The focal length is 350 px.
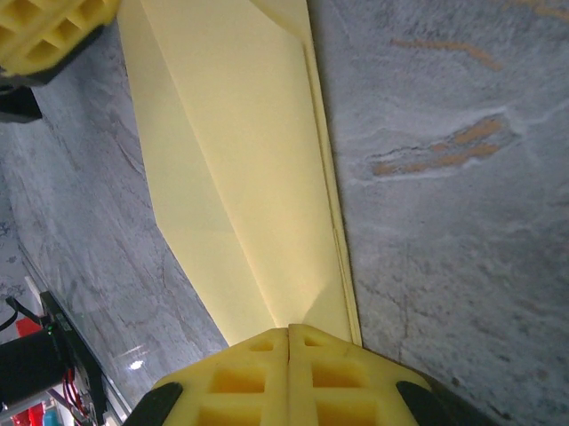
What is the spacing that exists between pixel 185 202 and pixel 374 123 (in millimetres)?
81

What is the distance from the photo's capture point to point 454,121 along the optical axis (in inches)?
2.16

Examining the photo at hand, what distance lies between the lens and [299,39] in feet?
0.235

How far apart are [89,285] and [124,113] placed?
17.6cm

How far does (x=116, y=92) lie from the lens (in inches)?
5.89

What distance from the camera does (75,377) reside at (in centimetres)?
36.3

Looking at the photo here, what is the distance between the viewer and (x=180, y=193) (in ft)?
0.413

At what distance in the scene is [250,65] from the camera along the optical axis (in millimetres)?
84

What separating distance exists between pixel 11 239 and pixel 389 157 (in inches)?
27.68

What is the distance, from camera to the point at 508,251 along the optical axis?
53 mm

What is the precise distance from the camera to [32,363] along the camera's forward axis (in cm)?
34.1

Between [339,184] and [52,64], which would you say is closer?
[339,184]

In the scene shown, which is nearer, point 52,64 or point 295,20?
point 295,20

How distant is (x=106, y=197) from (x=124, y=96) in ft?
0.226

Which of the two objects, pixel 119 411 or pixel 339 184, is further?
pixel 119 411

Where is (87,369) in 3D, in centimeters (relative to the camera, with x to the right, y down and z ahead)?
(-17.8, 14.1, 30.9)

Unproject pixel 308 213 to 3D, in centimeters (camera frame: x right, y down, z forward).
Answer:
(0.5, 0.0, 8.1)

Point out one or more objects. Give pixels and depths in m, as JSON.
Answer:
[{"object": "paper plane", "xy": [240, 160], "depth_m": 0.095}]
